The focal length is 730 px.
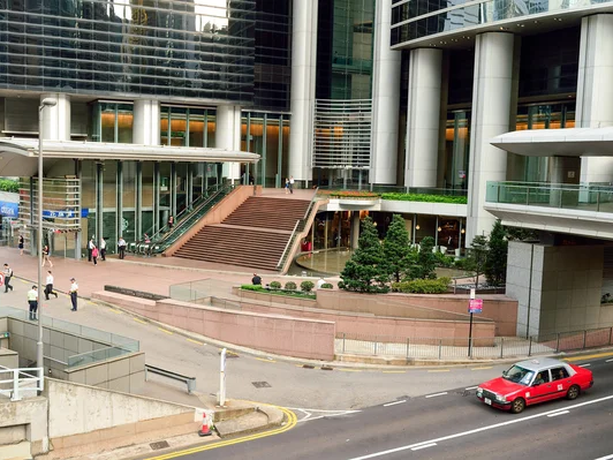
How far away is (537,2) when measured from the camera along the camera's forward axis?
145ft

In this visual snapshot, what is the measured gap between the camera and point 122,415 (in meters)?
20.2

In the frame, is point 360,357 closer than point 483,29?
Yes

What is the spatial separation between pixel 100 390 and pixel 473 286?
21.3 m

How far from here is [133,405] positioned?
66.9ft

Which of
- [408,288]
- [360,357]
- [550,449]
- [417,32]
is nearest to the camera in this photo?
[550,449]

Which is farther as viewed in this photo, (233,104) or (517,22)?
(233,104)

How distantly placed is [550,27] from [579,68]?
460 cm

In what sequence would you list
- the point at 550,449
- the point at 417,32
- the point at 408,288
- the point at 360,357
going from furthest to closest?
the point at 417,32 > the point at 408,288 > the point at 360,357 > the point at 550,449

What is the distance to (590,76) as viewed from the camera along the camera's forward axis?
42.8 m

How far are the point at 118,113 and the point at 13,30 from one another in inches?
419

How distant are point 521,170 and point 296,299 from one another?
29.7m

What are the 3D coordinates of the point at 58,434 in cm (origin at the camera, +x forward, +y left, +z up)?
(1909, 656, -539)

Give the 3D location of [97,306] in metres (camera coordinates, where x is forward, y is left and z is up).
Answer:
(32.29, 9.34, -3.40)

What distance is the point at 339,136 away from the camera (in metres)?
66.4

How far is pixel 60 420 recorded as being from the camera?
1913cm

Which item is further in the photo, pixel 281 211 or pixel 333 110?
pixel 333 110

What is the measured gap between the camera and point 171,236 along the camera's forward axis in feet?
158

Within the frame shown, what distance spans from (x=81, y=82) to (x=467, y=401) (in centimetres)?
4421

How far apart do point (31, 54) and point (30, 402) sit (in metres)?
43.4

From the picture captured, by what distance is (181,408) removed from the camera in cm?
2113

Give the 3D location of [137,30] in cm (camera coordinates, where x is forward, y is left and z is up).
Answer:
(5876, 1370, 1618)

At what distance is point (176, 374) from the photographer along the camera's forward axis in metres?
24.0
